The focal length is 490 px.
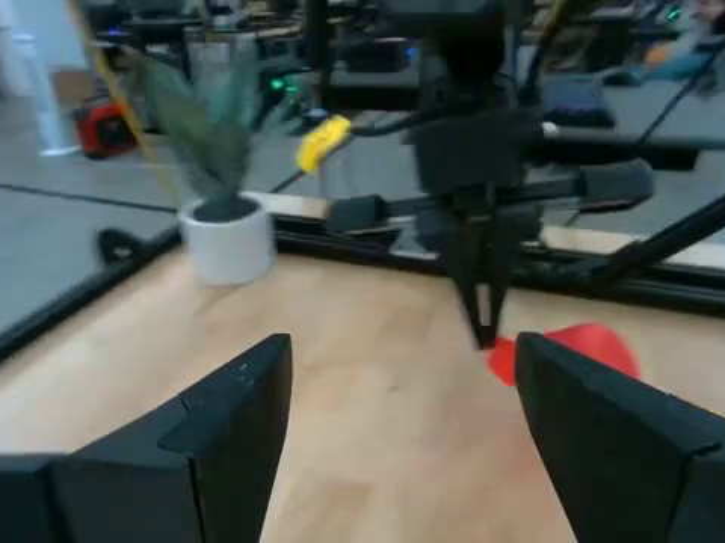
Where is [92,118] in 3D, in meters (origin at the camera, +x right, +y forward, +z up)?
(-2.083, 3.728, 1.183)

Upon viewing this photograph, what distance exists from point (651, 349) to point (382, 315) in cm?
24.4

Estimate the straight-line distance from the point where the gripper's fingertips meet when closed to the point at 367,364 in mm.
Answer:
322

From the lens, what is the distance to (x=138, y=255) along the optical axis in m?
0.57

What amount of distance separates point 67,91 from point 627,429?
193.08 inches

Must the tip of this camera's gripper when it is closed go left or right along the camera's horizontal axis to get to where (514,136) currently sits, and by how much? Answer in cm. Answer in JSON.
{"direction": "right", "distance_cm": 6.3}

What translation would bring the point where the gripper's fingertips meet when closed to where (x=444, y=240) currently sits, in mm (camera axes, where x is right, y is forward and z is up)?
(40, 178, 38)

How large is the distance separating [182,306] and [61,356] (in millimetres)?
118

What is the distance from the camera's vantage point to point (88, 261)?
2.46 metres

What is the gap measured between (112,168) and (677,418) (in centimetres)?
432.9

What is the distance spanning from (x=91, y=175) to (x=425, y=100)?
3981mm

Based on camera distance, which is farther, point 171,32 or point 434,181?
point 171,32

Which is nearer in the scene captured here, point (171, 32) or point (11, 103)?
point (171, 32)

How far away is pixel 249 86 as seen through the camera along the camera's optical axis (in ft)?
1.66

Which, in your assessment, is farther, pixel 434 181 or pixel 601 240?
pixel 601 240

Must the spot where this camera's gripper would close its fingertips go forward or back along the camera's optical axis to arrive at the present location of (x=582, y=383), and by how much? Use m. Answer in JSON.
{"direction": "back", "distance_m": 0.031}

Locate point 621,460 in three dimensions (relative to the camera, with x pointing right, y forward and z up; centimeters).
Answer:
(3.7, 6.9, -2.7)

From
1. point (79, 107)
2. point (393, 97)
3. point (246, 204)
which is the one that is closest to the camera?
point (246, 204)

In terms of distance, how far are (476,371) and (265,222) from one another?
281 millimetres

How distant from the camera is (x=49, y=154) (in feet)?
13.51

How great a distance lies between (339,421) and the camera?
36.8 centimetres

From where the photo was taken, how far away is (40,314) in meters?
0.47

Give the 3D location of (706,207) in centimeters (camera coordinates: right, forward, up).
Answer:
(30.7, 43.9, 5.7)

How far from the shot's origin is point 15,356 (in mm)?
438

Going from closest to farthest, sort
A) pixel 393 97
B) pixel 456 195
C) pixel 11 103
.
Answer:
pixel 456 195, pixel 393 97, pixel 11 103

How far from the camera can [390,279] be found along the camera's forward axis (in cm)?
55.2

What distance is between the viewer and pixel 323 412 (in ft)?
1.23
